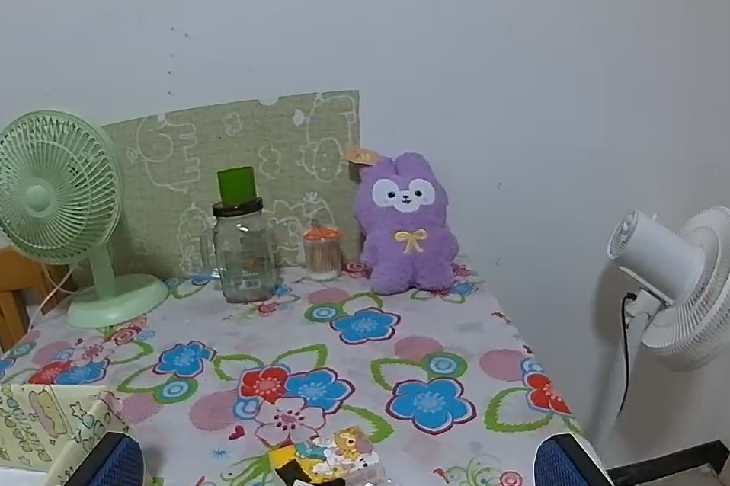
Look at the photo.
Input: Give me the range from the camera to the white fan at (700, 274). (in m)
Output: 0.580 m
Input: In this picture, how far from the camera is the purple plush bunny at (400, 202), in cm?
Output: 65.2 cm
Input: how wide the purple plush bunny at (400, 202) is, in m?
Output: 0.121 m
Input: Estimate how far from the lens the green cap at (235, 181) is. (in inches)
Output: 24.1 in
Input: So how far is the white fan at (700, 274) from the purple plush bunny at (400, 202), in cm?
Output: 49.9 cm
